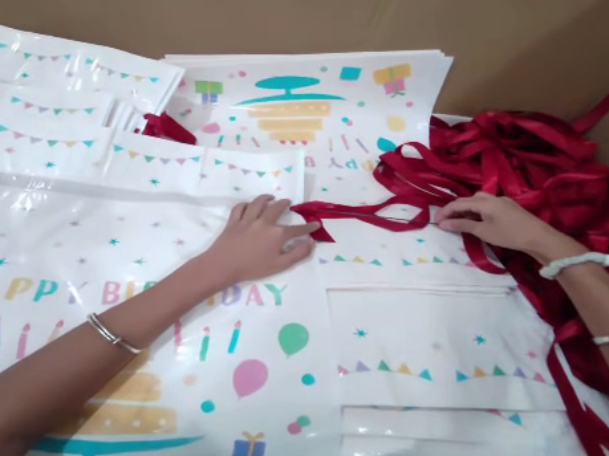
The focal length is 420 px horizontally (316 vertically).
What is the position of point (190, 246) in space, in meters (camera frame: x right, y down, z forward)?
(-0.125, 0.026, 0.435)

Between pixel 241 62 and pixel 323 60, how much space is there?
0.117 meters

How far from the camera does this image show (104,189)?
1.488ft

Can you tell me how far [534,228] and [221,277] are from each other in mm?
321

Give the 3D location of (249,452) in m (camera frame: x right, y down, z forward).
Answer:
(-0.047, 0.239, 0.341)

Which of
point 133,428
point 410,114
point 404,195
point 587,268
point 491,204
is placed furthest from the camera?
point 410,114

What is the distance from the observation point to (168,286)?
1.229 feet

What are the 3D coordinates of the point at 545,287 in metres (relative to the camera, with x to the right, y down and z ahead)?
(0.263, 0.086, 0.517)

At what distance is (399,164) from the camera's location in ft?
2.012

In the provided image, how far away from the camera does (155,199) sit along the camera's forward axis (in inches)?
18.39

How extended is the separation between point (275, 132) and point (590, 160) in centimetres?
43.2

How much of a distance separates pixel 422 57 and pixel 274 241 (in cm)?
40.8

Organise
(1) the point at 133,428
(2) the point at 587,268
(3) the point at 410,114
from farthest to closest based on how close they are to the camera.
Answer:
(3) the point at 410,114 > (2) the point at 587,268 > (1) the point at 133,428

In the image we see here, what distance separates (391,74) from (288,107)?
0.160 metres

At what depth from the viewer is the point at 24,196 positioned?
41.4 centimetres

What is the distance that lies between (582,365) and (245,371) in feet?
1.097

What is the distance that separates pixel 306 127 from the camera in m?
0.655

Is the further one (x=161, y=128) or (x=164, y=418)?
(x=161, y=128)

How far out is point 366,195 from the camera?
56.6cm

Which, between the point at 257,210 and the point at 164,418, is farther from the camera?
the point at 257,210

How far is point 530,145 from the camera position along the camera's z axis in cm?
63.1

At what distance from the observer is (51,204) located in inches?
16.70

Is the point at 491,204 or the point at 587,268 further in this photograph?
the point at 491,204
